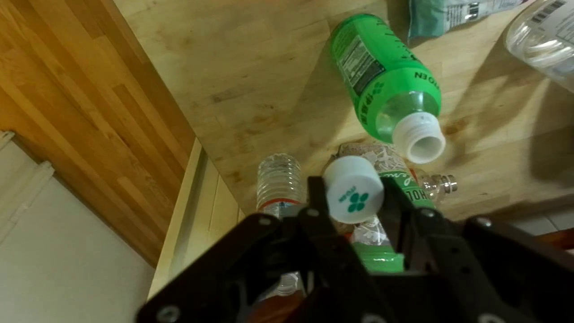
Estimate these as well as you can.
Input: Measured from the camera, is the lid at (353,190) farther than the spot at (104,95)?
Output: No.
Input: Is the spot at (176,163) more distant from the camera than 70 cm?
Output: Yes.
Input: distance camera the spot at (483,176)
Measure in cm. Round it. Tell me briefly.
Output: The spot at (483,176) sits 52 cm from the camera.
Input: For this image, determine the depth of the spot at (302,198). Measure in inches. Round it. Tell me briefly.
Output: In this image, the depth of the spot at (302,198) is roughly 16 in.
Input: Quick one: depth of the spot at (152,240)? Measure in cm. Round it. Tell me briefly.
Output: The camera sees the spot at (152,240) at a depth of 190 cm.
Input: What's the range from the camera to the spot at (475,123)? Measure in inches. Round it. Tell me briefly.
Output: Measured from the camera, the spot at (475,123) is 18 in away.
